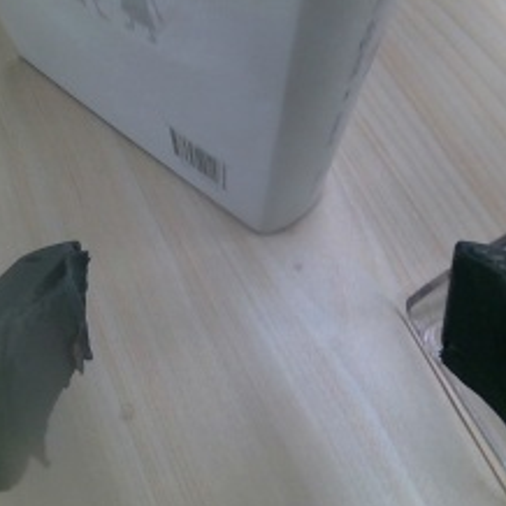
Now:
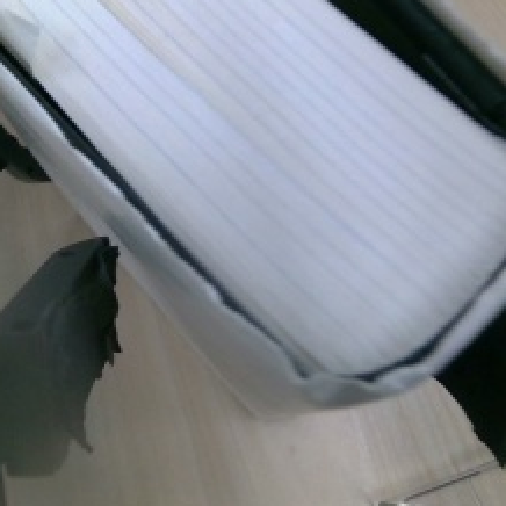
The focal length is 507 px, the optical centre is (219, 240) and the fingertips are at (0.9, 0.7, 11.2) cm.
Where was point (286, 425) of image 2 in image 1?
[286, 238]
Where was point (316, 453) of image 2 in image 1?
[327, 267]
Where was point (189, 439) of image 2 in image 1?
[175, 268]
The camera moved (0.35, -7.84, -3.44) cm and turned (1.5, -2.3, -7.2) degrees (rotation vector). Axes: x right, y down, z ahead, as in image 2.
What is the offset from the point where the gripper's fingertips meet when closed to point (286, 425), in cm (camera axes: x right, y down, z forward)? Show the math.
Match in image 1: (286, 238)
Lens distortion: small
Corrected for the turn = (286, 238) rotated by (-1.5, 2.3, 7.2) degrees = (306, 261)
Shift in y = 261 − 425 = -164 px
Pixels from centre = 261 − 240 = 21 px
Depth = (focal length × move down − pixels from centre × move ahead) / shift = (507 × (-7.84) − 21 × (-3.44)) / (-164) = (-3974.88 − (-72.24)) / (-164) = -3902.64 / (-164) = 23.8 cm
Right of the camera = (x − centre x) × depth / focal length = (286 − 219) × 23.8 / 507 = 3.1 cm
Down from the camera = (y − centre y) × depth / focal length = (425 − 240) × 23.8 / 507 = 8.7 cm
From the fingertips = (right, down, depth) − fingertips = (3.1, 8.7, 23.8) − (0.9, 0.7, 11.2) = (2.2, 8.0, 12.6) cm
If I closed now, would that point be between the fingertips? no
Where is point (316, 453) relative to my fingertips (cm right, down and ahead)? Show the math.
Match in image 1: (327, 267)
Lens distortion: small
Corrected for the turn = (327, 267) rotated by (-1.5, 2.3, 7.2) degrees = (344, 295)
Shift in y = 295 − 453 = -158 px
Pixels from centre = 295 − 240 = 55 px
Depth = (focal length × move down − pixels from centre × move ahead) / shift = (507 × (-7.84) − 55 × (-3.44)) / (-158) = (-3974.88 − (-189.2)) / (-158) = -3785.68 / (-158) = 24.0 cm
Right of the camera = (x − centre x) × depth / focal length = (316 − 219) × 24.0 / 507 = 4.6 cm
Down from the camera = (y − centre y) × depth / focal length = (453 − 240) × 24.0 / 507 = 10.1 cm
From the fingertips = (right, down, depth) − fingertips = (4.6, 10.1, 24.0) − (0.9, 0.7, 11.2) = (3.7, 9.4, 12.8) cm
If I closed now, would that point be between the fingertips? no
